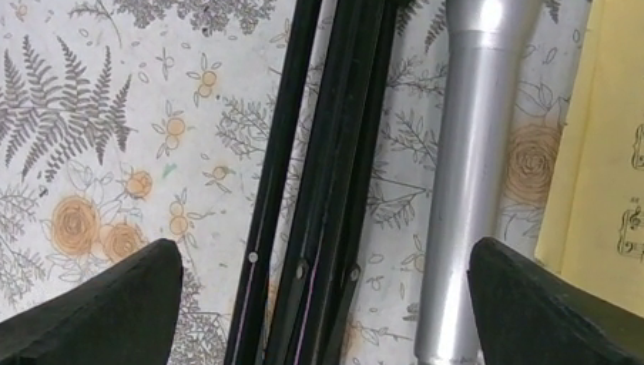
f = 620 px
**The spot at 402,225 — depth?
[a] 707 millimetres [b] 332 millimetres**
b

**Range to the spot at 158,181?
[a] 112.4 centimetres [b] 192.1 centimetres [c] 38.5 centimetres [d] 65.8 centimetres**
c

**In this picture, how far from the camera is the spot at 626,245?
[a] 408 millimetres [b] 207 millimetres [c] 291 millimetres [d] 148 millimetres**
c

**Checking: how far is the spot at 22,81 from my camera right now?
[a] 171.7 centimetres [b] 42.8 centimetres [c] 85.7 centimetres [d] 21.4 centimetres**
b

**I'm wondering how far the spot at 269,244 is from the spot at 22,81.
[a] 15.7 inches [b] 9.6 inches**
b

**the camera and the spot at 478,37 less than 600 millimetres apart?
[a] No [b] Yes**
b

